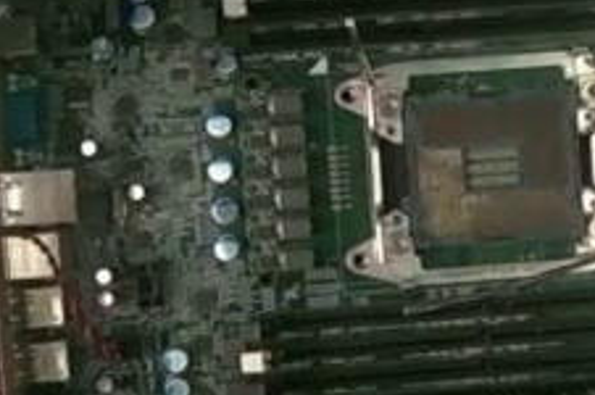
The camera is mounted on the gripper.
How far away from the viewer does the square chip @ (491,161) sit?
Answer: The square chip @ (491,161) sits about 35.2 centimeters away.
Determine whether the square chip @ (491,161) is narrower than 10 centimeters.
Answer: Yes.
